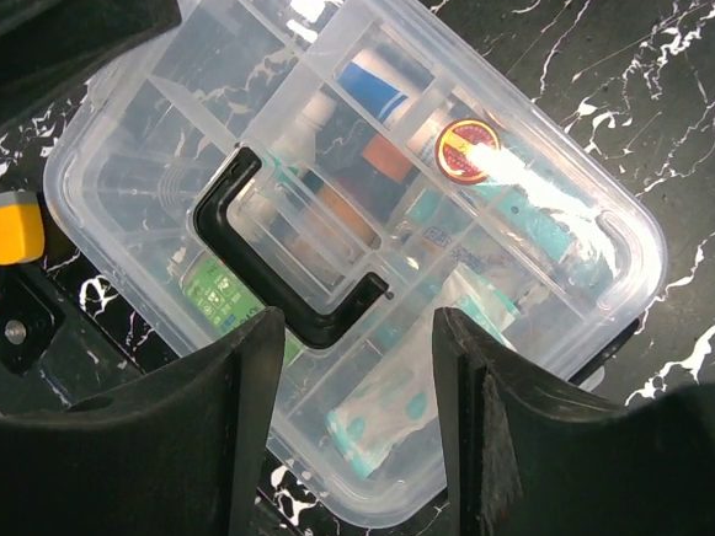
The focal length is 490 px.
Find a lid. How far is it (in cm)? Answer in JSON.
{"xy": [436, 193], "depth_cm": 18.1}
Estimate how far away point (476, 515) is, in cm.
9.8
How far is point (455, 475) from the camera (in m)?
0.121
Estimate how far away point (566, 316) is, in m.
0.175
